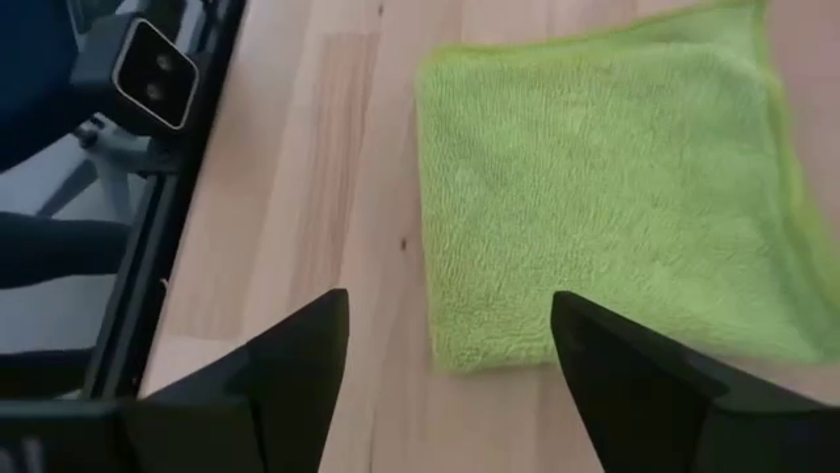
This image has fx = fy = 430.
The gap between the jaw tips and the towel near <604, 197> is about 0.116 metres.
